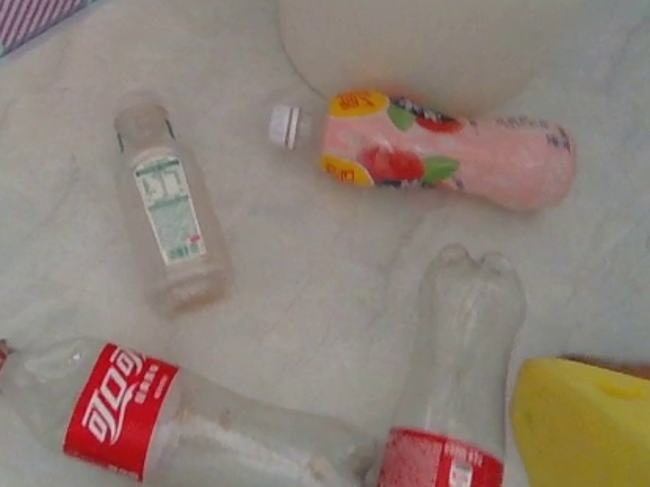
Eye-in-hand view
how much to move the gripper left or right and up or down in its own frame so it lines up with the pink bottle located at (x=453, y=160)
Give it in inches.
5.6 in to the right, 4.3 in down.
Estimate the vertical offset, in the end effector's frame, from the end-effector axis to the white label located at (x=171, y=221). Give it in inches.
5.2 in down.
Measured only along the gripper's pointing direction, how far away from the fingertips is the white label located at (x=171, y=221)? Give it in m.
0.261 m.
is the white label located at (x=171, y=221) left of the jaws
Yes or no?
Yes.
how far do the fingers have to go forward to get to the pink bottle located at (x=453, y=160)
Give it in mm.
302 mm.
